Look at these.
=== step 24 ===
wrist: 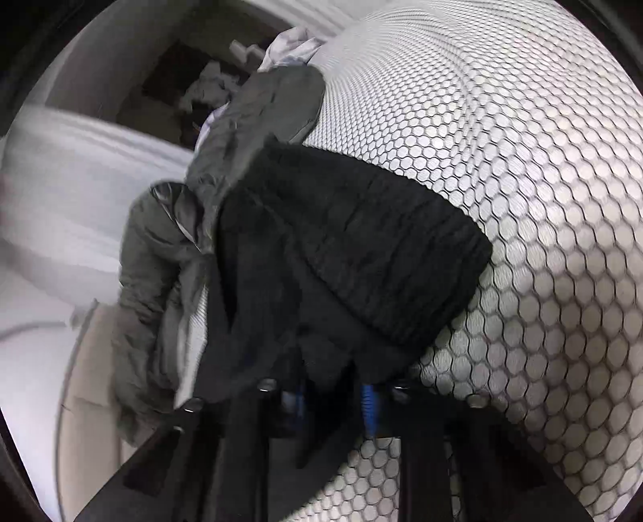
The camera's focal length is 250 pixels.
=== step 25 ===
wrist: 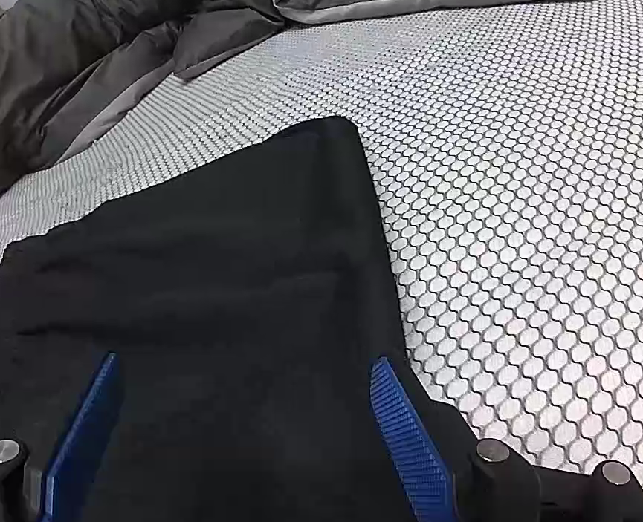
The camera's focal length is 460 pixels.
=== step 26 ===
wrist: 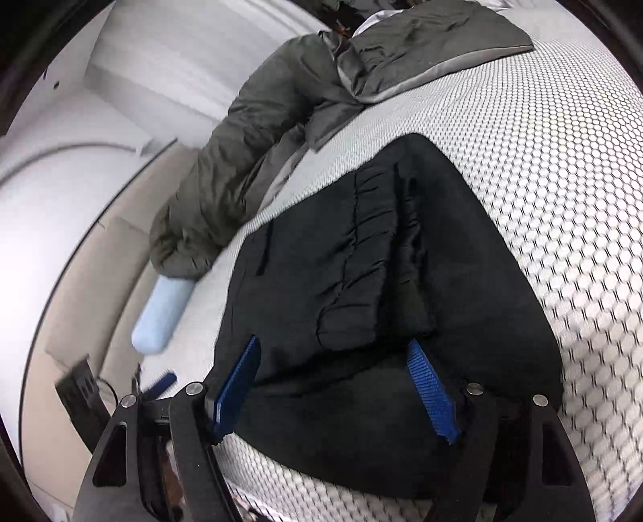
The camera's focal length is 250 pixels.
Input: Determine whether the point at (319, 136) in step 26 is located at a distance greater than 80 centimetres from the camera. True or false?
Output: false
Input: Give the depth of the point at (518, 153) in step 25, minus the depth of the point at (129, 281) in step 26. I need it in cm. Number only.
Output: -80.2
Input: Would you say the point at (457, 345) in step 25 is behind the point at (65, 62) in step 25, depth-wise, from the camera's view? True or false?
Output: false
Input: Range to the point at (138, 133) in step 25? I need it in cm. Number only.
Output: 60.2
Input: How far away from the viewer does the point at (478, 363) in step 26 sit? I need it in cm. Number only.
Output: 10.8
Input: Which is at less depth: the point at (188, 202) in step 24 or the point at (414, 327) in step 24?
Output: point at (414, 327) in step 24
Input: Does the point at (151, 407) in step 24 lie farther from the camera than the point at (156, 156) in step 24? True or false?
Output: false
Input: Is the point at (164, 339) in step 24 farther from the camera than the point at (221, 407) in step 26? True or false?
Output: true
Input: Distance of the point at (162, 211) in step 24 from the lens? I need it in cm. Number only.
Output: 59.2
